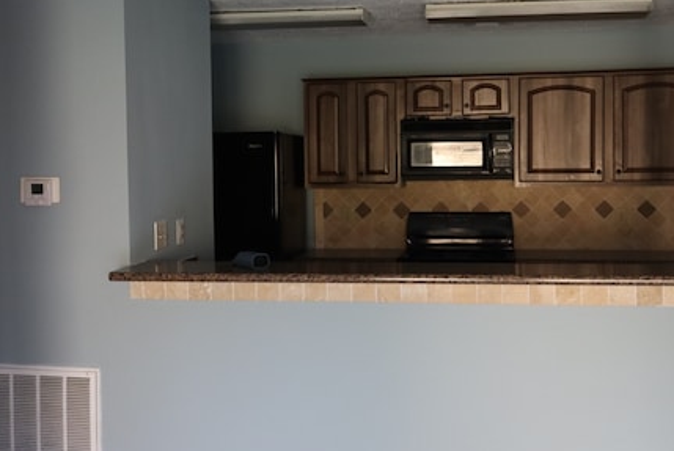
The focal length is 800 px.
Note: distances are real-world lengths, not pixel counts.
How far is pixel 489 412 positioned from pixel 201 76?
216 centimetres

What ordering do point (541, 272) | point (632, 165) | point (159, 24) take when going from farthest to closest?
point (632, 165)
point (159, 24)
point (541, 272)

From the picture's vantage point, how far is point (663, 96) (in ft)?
15.7

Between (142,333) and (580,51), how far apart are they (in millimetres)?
3338

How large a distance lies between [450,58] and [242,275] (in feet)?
8.84

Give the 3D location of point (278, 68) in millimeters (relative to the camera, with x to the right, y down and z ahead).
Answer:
(-395, -1069, 5435)

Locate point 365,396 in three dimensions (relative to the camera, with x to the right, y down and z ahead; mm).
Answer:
(111, 669, 3153)

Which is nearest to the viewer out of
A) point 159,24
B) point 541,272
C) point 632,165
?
point 541,272

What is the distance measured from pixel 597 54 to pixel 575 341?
268cm

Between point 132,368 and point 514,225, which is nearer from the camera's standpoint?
point 132,368

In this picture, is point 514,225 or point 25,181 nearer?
point 25,181

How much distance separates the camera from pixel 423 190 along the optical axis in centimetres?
542

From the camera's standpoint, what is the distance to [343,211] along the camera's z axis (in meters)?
5.51

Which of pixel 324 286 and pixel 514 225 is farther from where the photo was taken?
pixel 514 225

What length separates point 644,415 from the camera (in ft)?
9.78

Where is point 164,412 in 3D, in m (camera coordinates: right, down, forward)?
(-0.70, 0.76, 3.30)

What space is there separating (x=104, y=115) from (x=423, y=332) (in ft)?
5.18

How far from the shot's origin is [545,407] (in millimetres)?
3043

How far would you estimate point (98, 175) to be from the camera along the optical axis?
11.0 feet

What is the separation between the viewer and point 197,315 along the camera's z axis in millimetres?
3243

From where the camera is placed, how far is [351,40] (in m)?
5.32

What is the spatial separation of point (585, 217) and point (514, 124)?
2.82ft

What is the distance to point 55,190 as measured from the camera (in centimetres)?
338
